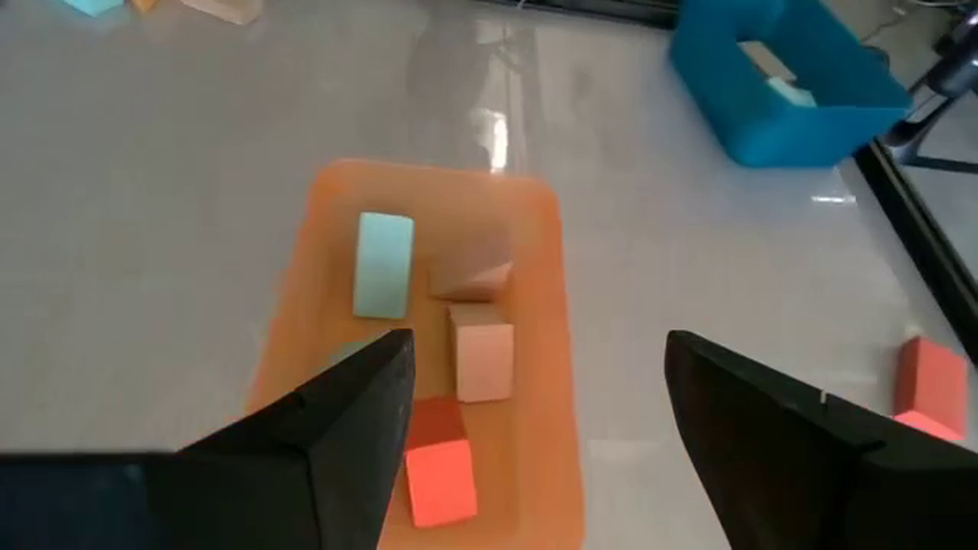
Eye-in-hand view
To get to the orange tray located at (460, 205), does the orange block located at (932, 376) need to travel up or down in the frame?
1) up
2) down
1)
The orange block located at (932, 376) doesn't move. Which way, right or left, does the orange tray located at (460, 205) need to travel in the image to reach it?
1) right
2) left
1)
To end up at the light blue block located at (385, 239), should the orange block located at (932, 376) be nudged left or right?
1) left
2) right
1)
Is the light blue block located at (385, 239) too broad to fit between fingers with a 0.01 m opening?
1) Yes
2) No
1)
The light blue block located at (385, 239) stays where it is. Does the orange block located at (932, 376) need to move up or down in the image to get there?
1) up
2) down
1)
